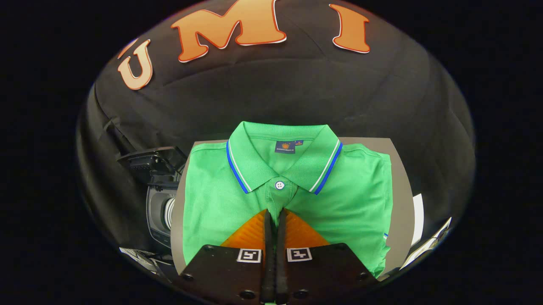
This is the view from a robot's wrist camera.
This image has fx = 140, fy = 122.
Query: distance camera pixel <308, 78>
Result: 376 millimeters
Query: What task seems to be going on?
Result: handling or folding a shirt
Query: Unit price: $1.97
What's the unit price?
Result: $1.97
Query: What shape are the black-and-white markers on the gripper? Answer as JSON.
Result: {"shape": "square"}
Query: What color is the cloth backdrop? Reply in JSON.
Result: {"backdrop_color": "black"}
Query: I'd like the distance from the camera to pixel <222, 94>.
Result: 419 millimeters
